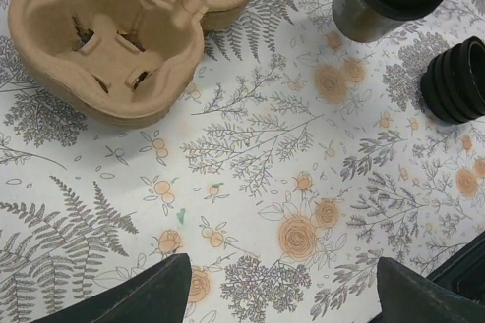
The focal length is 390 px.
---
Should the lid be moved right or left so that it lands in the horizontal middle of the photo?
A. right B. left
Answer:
B
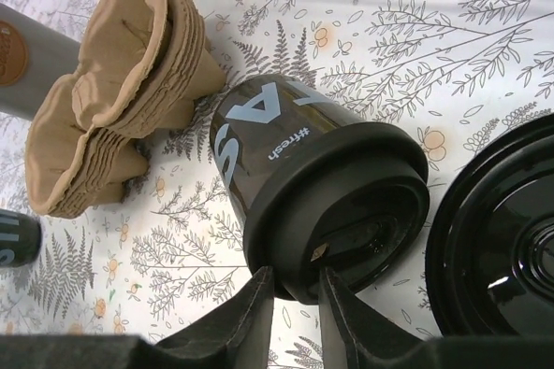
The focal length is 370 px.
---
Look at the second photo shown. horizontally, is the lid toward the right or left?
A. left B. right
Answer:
B
